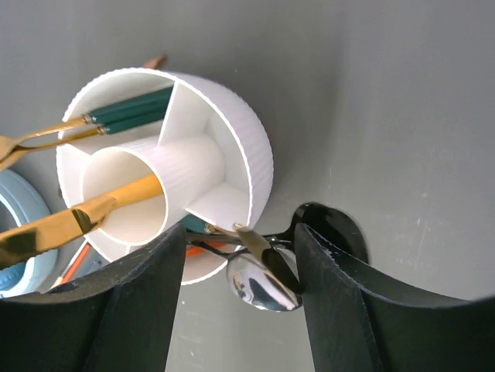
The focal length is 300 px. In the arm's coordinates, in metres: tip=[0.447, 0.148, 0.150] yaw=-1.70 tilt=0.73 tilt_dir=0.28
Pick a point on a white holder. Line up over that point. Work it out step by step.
White holder: at (209, 151)
Spot straight below the gripper: (290, 181)
Offset right in the picture: about -0.058 m
Offset up in the picture: about 0.028 m
Picture right, in the arm's axes = (cos(yaw), sin(yaw)) = (cos(-1.70), sin(-1.70)) = (-0.129, -0.992)
Picture up, in the arm's axes = (-sin(yaw), cos(yaw)) = (0.992, -0.129)
Move = offset right * picture right + offset up * picture up = -0.058 * (-0.129, -0.992) + 0.028 * (0.992, -0.129) = (0.035, 0.054) m
Goal = tip + move = (0.447, 0.148) + (0.035, 0.054) = (0.482, 0.202) m
Distance to move = sqrt(0.035^2 + 0.054^2) = 0.064 m
Lined up before the move (within 0.02 m)? 0.064 >= 0.02, so no
